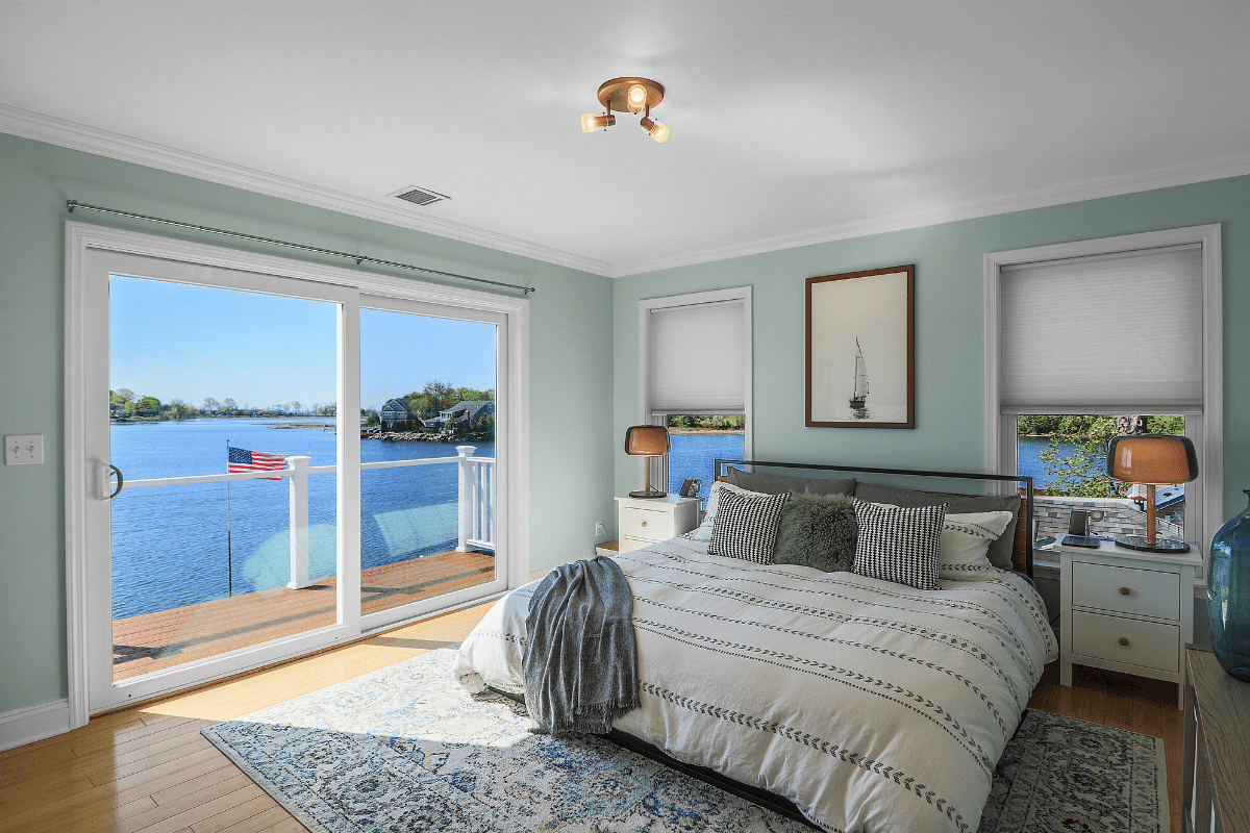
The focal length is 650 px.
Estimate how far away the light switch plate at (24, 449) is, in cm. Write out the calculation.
Edges: (5, 449), (43, 449)
Real span ≈ 15.8 cm
Span in pixels = 43 − 5 = 38 px
Distance = focal length × real span ÷ span in pixels = 650 × 15.8 ÷ 38 = 270.3 cm
